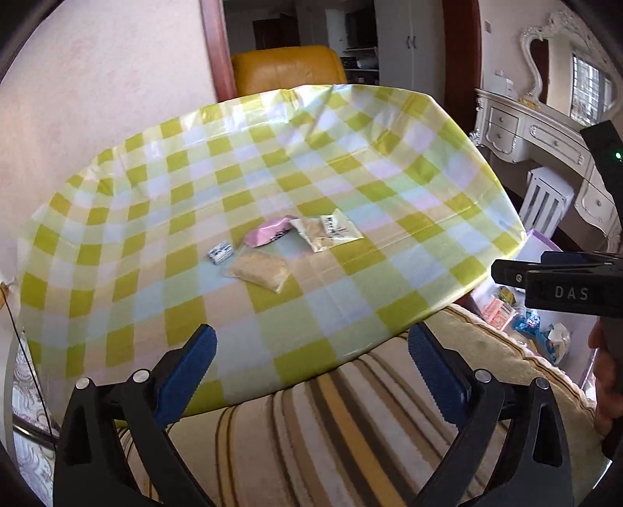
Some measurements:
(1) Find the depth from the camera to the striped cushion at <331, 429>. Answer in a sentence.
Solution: From the viewpoint of this photo, the striped cushion at <331, 429> is 12.7cm away.
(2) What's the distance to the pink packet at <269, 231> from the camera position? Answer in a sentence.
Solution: The range from the camera to the pink packet at <269, 231> is 31.8cm.
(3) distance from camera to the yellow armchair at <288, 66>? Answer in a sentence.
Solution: In this image, the depth of the yellow armchair at <288, 66> is roughly 109.1cm.
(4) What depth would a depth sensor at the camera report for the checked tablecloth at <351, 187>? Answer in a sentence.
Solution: From the lens, the checked tablecloth at <351, 187> is about 41.4cm away.
